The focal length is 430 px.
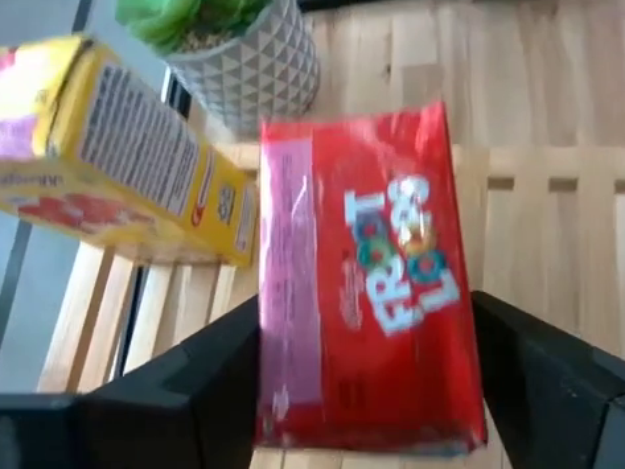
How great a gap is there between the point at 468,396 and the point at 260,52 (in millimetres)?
338

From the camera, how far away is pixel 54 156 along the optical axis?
12.1 cm

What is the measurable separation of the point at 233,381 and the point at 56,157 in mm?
88

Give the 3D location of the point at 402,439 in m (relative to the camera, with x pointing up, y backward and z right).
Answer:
(-0.037, -0.075, 0.016)

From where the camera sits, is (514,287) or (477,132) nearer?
(514,287)

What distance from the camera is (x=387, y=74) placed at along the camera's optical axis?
0.433 metres

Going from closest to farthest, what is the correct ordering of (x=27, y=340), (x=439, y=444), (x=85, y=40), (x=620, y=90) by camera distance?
1. (x=439, y=444)
2. (x=85, y=40)
3. (x=620, y=90)
4. (x=27, y=340)

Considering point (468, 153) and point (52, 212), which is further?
point (468, 153)

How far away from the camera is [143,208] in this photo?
0.502 ft

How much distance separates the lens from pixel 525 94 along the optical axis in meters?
0.380

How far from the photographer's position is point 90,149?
0.129 m

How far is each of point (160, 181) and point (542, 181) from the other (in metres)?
0.167

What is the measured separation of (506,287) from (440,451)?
130 mm

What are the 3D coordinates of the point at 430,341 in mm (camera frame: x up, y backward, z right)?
(-20, -78, 22)

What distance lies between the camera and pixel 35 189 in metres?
0.145

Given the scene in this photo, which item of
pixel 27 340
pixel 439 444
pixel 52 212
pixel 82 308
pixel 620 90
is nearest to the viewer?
pixel 439 444

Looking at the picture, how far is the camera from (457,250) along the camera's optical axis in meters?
0.083

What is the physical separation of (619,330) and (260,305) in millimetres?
162

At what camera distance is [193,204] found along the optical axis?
0.175 m

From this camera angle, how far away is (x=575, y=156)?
193 millimetres

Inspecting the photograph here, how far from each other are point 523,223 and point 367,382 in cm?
14.7

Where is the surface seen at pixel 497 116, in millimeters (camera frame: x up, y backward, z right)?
(108, -383, 170)

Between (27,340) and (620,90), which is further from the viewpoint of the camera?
(27,340)
